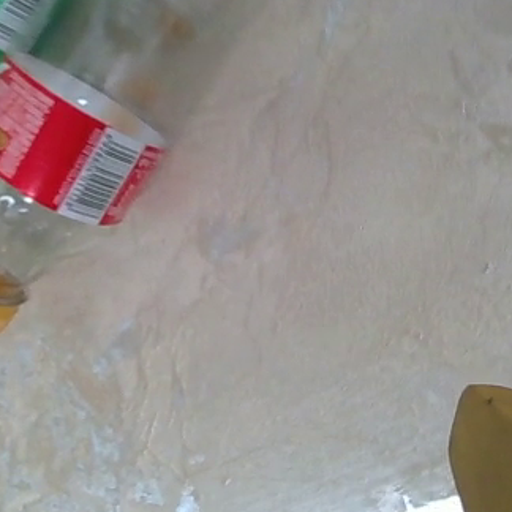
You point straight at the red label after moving 41 millimetres left and 2 millimetres up.
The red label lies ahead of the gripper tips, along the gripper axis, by 99 millimetres.
